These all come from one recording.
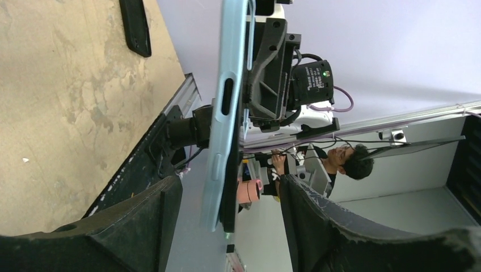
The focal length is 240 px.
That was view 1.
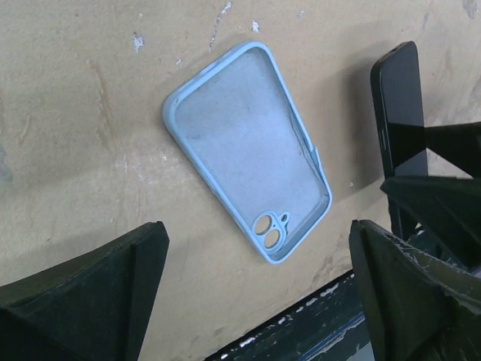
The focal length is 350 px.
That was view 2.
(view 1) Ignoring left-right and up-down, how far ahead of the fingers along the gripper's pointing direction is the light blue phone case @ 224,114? 1.0 cm along the approach axis.
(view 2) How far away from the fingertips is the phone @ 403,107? Around 15.3 cm to the phone @ 403,107.
